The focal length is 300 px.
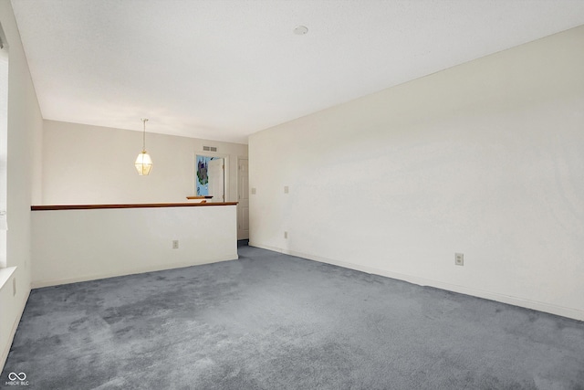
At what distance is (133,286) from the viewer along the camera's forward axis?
3480mm

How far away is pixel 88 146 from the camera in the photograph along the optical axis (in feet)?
18.2

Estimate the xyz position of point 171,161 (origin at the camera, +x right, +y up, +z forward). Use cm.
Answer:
(-265, 74, 649)

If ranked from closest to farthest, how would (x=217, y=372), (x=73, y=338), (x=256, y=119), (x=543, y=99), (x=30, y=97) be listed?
(x=217, y=372)
(x=73, y=338)
(x=543, y=99)
(x=30, y=97)
(x=256, y=119)

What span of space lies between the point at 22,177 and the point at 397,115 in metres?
4.10

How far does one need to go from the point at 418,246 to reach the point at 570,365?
1.80 m

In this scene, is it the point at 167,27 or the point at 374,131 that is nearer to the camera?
the point at 167,27

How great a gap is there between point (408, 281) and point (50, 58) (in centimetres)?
461

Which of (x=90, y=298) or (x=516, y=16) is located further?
(x=90, y=298)

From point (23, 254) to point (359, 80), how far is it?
12.9ft

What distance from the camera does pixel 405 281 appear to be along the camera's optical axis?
3.61 meters

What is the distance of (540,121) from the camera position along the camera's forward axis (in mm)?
2672

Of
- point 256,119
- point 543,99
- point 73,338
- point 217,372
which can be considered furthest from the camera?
point 256,119

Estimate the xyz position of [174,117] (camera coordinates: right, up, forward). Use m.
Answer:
(-2.03, 1.34, 5.12)

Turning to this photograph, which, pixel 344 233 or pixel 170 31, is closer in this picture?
pixel 170 31

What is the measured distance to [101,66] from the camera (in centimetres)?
316

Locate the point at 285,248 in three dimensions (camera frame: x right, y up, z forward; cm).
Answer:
(-13, -102, 558)

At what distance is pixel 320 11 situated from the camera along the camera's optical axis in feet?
7.40

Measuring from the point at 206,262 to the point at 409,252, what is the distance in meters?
3.03

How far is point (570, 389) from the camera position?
61.9 inches

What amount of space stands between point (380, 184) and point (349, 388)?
2814 mm

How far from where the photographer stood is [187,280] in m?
3.70

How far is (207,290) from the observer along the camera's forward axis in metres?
3.29
